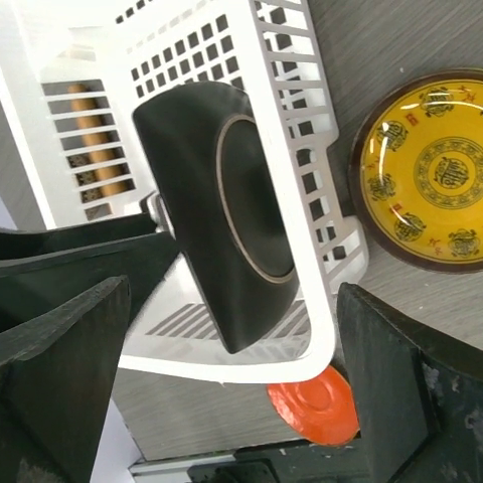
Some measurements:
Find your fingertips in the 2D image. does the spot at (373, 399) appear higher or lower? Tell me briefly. In the 2D image, the spot at (373, 399) appears lower than the fingertips.
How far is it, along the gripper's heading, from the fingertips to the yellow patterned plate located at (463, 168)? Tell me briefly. Looks like 6.5 inches.
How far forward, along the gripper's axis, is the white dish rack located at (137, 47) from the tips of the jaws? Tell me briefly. 15.6 inches along the approach axis.
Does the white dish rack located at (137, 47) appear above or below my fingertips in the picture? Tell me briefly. In the picture, the white dish rack located at (137, 47) is above the fingertips.
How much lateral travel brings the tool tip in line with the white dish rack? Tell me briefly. That's 4.4 inches to the left.
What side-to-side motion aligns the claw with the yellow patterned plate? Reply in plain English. Roughly 6.7 inches to the right for the yellow patterned plate.
